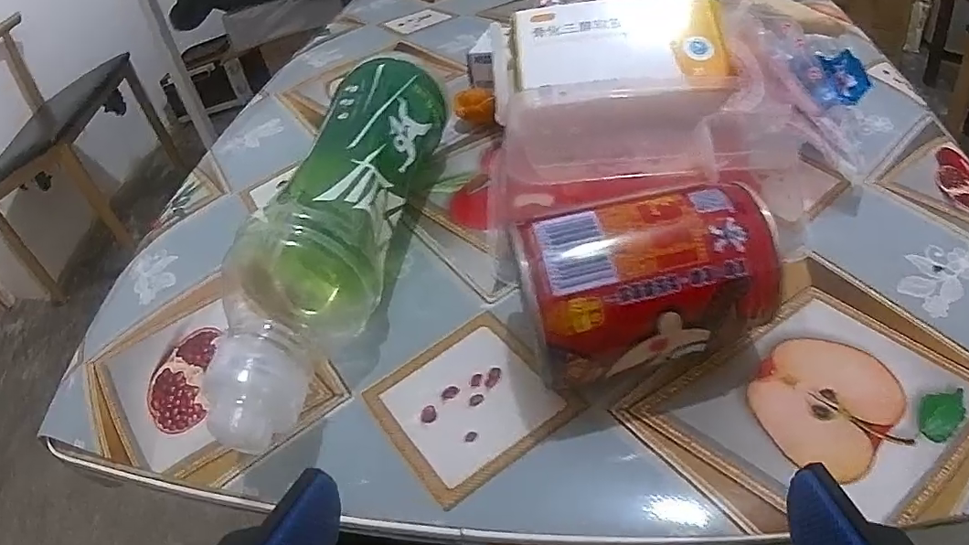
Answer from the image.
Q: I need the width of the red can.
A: Approx. 2.2 inches
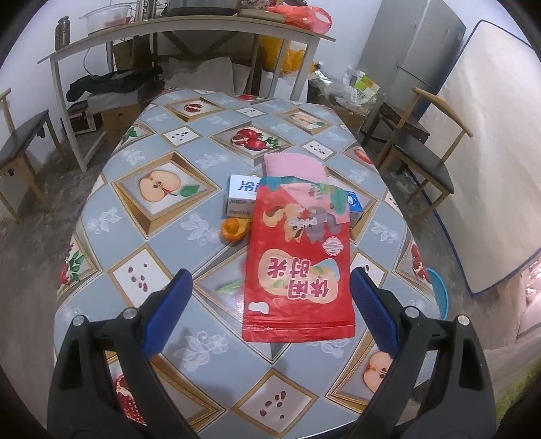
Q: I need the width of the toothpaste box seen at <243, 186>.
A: Approx. 1.4 inches
